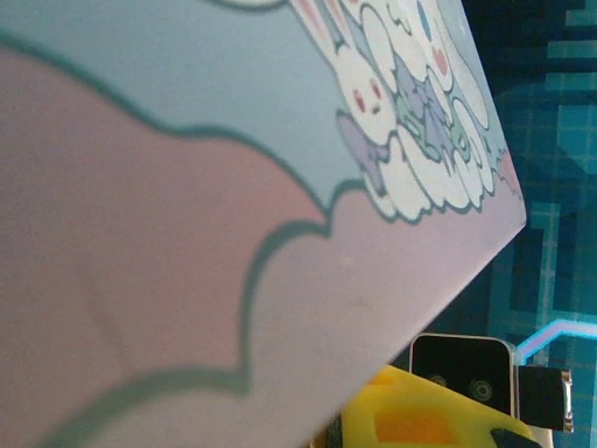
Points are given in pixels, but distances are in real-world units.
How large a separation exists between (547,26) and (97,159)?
0.692m

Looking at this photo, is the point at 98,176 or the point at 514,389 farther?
the point at 514,389

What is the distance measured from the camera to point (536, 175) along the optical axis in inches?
22.76

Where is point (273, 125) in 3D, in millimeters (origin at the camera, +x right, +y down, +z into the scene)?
(-3, -13, 62)

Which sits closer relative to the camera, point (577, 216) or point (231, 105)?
point (231, 105)

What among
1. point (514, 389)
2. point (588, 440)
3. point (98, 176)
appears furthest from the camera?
point (588, 440)

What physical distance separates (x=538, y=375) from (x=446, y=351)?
36mm

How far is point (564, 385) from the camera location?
0.176 m

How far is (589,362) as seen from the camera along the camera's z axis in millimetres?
547

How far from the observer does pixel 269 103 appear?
0.203 feet

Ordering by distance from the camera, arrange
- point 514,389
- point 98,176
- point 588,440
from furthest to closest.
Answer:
point 588,440 → point 514,389 → point 98,176

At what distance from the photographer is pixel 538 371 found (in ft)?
0.591

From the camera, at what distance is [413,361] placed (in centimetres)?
19.5

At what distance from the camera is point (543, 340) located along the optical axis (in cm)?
56.5

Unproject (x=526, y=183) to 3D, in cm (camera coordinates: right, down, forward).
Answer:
(29.8, -5.3, 58.2)

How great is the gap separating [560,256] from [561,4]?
332mm

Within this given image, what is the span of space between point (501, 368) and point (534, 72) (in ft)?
1.750

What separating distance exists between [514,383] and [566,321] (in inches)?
18.00

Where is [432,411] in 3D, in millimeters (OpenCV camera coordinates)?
(20, 28, 67)

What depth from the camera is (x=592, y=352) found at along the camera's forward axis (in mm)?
546

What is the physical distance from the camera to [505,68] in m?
0.597

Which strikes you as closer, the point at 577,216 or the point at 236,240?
the point at 236,240
